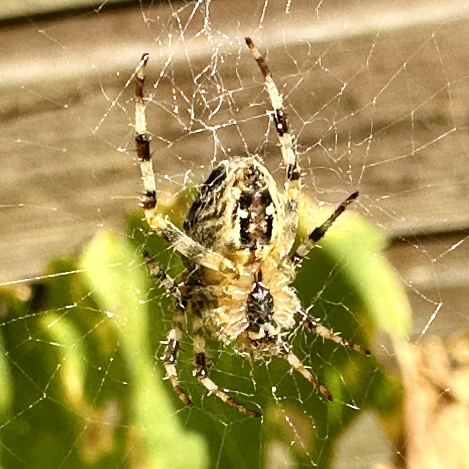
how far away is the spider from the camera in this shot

Roughly 0.075 m from the viewpoint.

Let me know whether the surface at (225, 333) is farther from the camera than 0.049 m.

Yes

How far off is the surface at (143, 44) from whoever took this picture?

Roughly 0.081 m.

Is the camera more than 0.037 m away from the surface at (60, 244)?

Yes

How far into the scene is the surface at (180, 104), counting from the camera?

0.082 m, roughly.

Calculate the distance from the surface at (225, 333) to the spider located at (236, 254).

Around 0.008 m, point to point.

